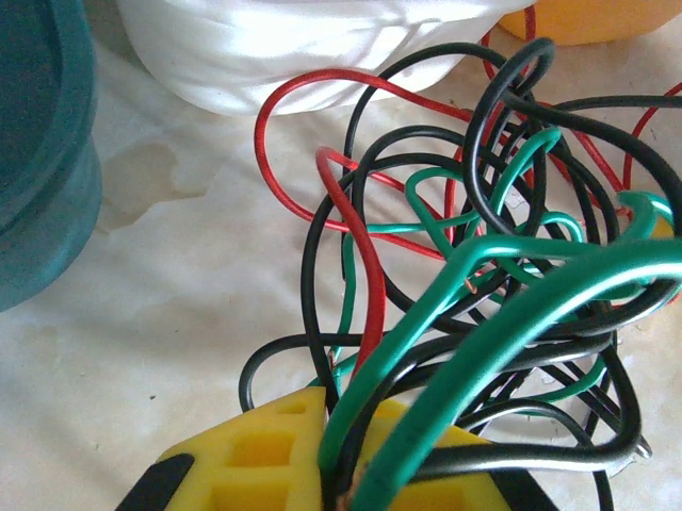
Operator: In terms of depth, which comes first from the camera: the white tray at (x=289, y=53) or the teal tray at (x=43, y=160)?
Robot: teal tray
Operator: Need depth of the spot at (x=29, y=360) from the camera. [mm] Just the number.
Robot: 123
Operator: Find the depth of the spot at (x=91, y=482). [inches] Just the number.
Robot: 4.7
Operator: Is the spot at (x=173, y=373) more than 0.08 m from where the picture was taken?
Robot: Yes.
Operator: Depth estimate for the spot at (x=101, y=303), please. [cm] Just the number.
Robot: 13.3
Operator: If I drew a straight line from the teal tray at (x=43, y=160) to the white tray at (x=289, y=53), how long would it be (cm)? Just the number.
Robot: 7.8
